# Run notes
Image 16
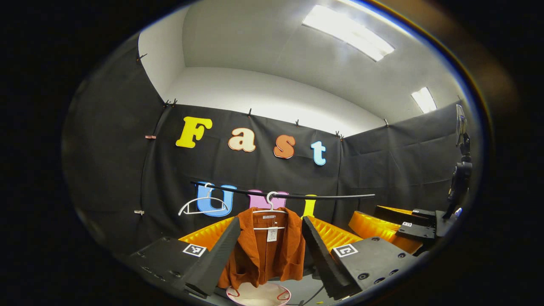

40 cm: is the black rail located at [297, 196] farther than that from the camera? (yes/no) yes
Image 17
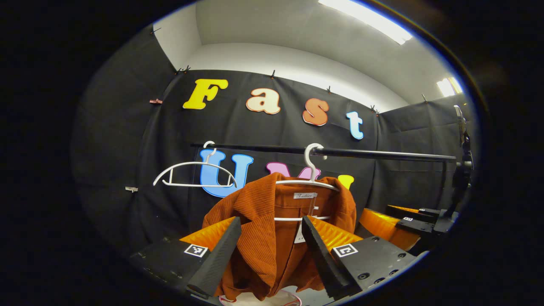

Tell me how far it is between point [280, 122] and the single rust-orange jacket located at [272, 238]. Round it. 78 cm
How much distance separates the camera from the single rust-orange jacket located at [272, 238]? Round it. 20 cm
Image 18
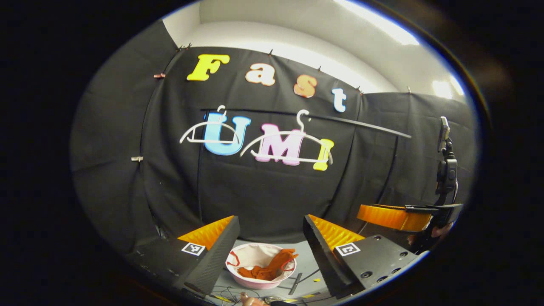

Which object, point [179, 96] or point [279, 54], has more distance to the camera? point [279, 54]
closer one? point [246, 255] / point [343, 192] point [246, 255]
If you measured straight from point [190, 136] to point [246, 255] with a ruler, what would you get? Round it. 100 cm
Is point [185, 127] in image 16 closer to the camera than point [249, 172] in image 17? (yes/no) no
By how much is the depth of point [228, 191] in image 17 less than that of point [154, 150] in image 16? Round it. 16 cm
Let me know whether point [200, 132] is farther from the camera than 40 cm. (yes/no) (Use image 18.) yes
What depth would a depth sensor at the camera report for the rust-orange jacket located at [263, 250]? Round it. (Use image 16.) 48 cm
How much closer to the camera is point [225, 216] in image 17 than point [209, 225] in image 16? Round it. 65 cm
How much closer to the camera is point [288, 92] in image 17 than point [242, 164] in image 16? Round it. 16 cm
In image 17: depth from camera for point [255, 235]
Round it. 19 cm
